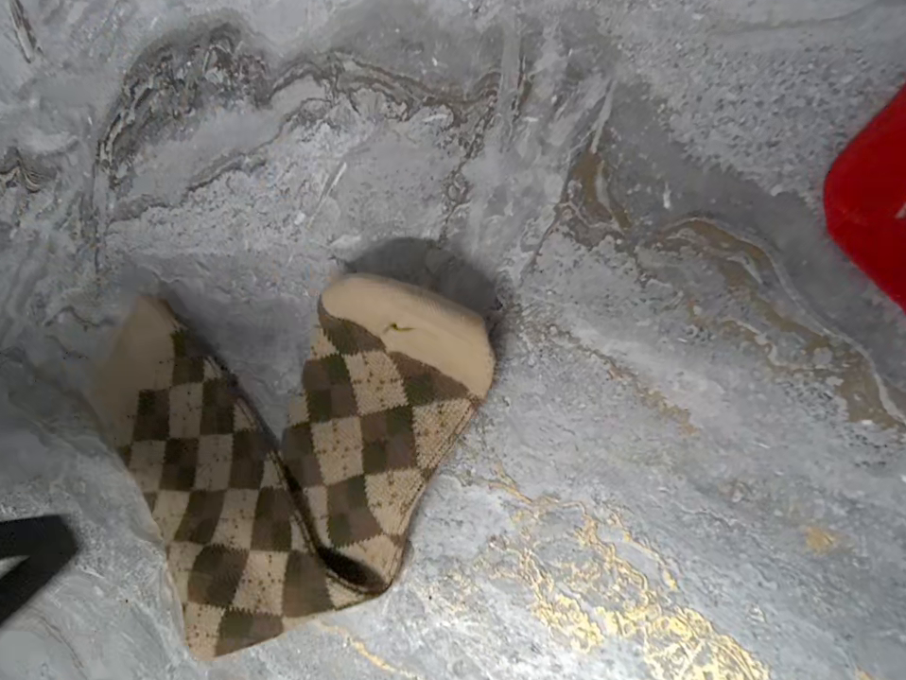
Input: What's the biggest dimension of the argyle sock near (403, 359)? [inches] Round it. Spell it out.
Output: Four inches.
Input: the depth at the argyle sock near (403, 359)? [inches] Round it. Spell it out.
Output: Ten inches.
